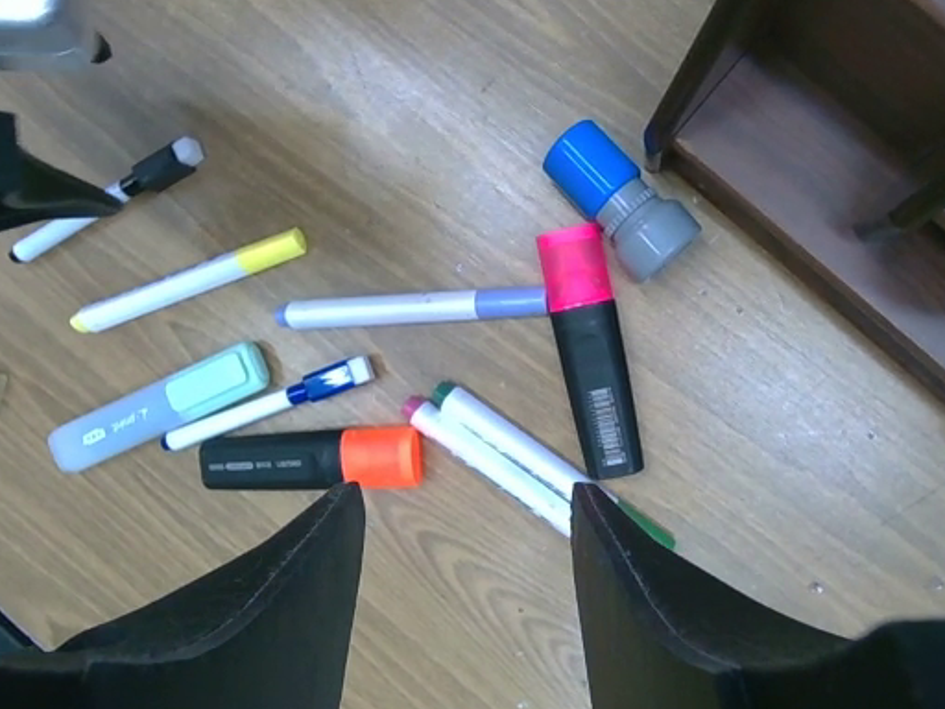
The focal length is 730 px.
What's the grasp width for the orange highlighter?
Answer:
Approx. 25 mm.
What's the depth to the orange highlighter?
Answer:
Approx. 318 mm.
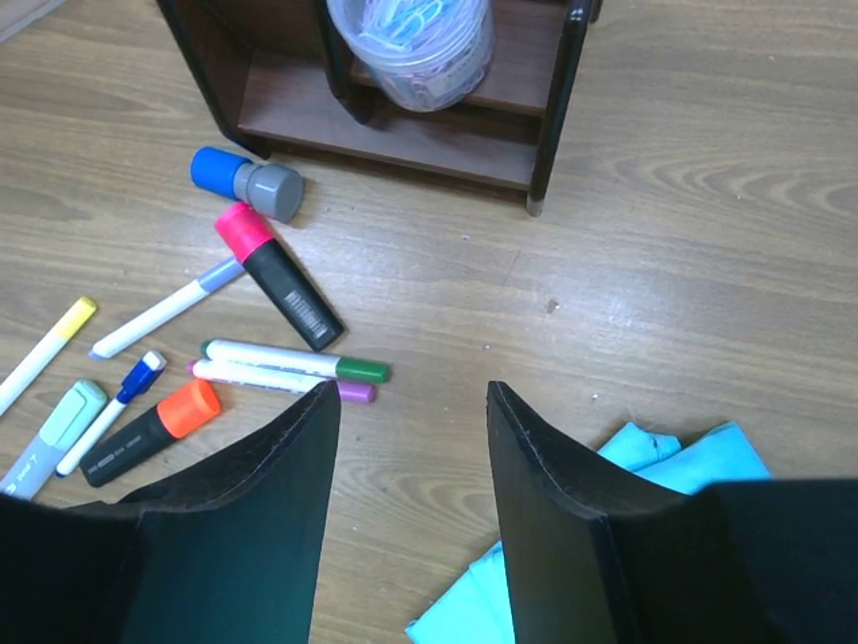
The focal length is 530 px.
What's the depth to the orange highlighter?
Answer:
Approx. 332 mm.
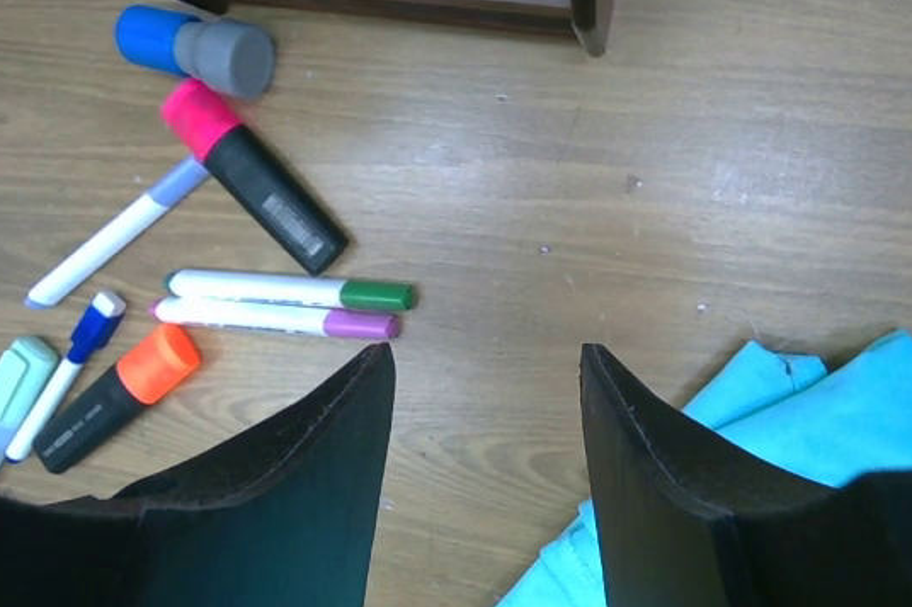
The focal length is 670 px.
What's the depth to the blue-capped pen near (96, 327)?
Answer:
Approx. 324 mm.
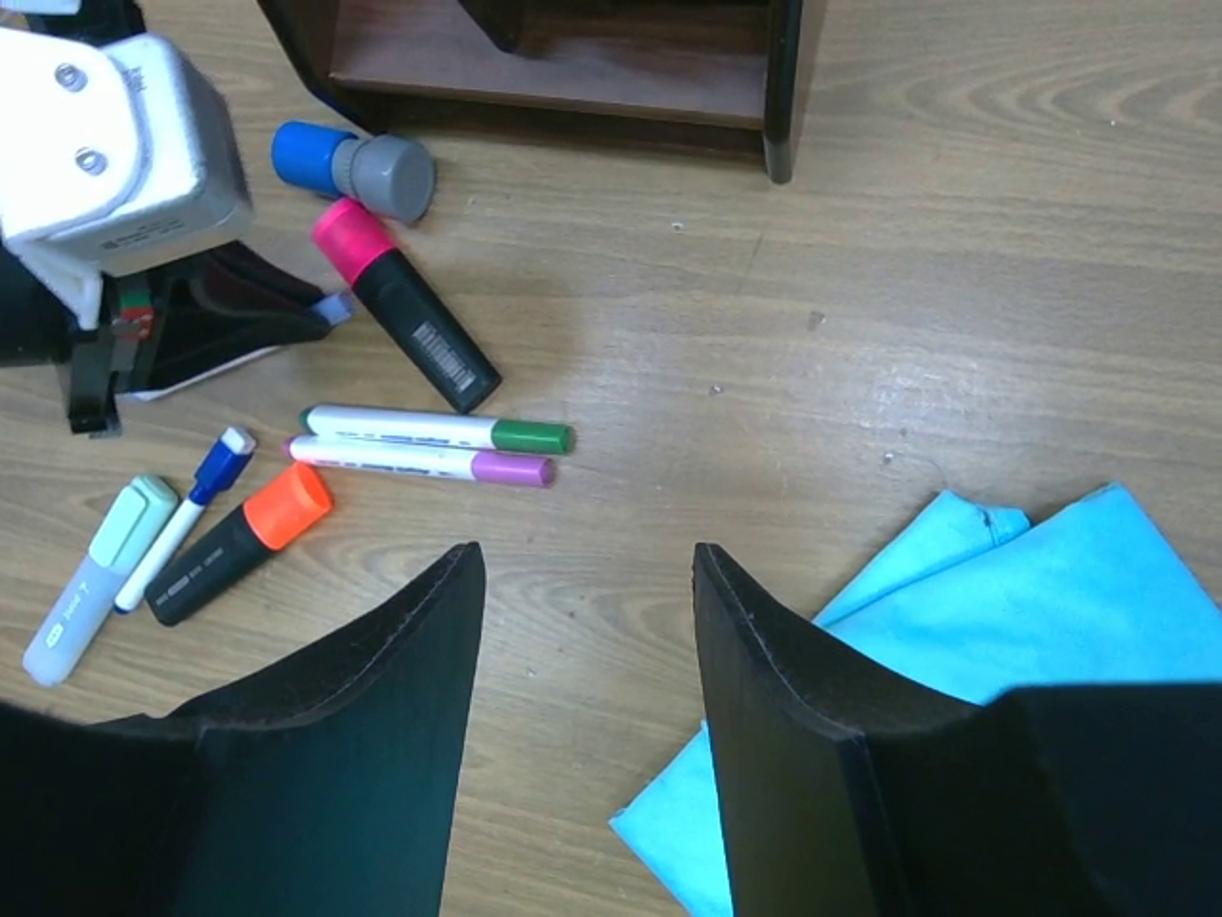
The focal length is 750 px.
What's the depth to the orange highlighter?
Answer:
Approx. 324 mm.
